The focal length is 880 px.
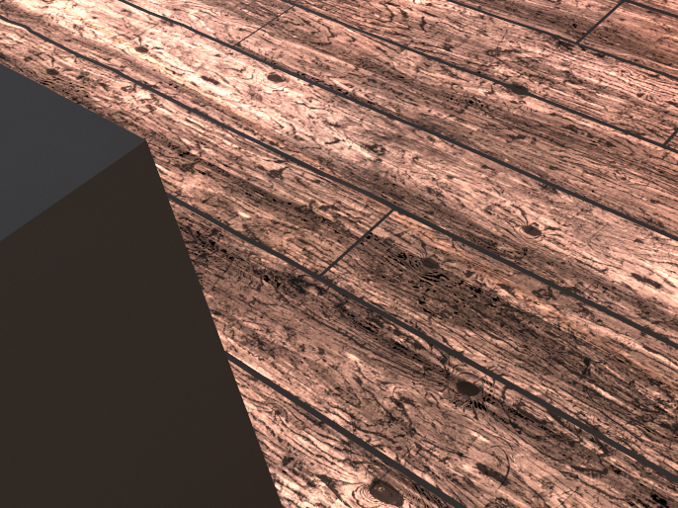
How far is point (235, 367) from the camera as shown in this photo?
4.44 feet

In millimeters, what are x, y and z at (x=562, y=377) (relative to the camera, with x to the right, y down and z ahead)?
(333, 183, 1297)

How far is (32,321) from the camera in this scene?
0.47 m

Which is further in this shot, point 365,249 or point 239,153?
point 239,153

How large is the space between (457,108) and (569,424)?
2.38ft

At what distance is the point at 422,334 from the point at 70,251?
37.5 inches

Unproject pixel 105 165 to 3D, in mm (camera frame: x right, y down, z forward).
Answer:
(-120, -45, 452)

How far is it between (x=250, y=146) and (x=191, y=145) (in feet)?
0.39

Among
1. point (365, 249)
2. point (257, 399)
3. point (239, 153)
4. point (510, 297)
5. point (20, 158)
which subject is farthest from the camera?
point (239, 153)

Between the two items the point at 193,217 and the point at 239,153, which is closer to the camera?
the point at 193,217

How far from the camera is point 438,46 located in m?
1.88

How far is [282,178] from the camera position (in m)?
1.63

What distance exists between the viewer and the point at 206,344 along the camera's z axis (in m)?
0.62

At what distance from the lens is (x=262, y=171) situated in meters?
1.64

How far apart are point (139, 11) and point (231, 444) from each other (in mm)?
1552

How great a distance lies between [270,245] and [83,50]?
77 centimetres

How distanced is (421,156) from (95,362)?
1177 millimetres

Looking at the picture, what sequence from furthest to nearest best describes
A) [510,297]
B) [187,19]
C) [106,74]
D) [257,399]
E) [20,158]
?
1. [187,19]
2. [106,74]
3. [510,297]
4. [257,399]
5. [20,158]

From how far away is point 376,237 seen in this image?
151cm

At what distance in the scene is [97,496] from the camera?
2.02 ft

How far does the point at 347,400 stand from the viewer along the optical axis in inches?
51.1

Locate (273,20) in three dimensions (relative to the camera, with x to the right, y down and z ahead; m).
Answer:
(-0.15, -0.53, 1.99)

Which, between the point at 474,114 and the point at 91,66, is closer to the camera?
the point at 474,114
